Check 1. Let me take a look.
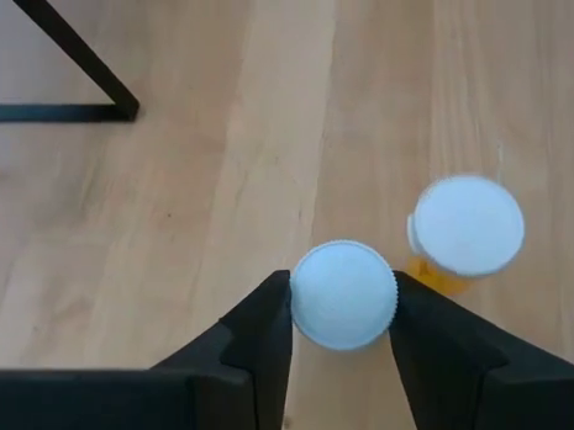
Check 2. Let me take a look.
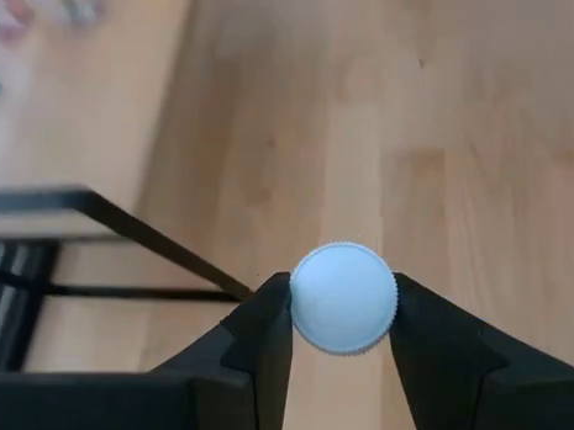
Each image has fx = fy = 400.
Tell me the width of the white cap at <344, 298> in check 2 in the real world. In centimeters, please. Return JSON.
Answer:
{"result_cm": 2.4}
